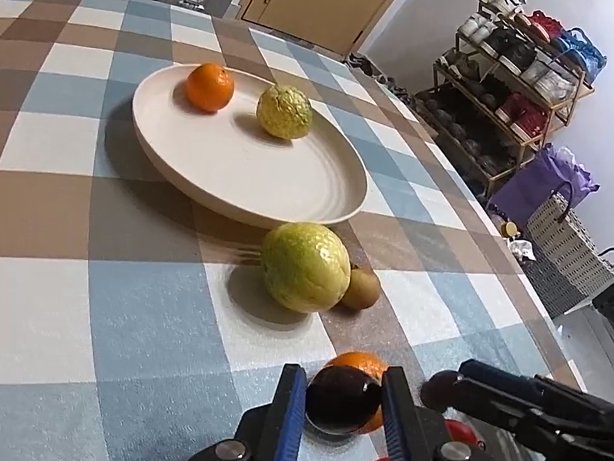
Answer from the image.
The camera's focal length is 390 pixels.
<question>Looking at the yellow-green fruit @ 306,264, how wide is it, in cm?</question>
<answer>4.7 cm, roughly.</answer>
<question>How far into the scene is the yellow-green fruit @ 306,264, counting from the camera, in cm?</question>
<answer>19.6 cm from the camera.</answer>
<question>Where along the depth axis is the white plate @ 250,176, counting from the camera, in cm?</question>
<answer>Depth: 27.6 cm.</answer>
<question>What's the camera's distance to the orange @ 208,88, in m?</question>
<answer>0.274 m from the camera.</answer>
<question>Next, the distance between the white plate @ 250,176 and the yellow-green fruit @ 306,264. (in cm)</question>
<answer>Straight line: 11.7 cm.</answer>
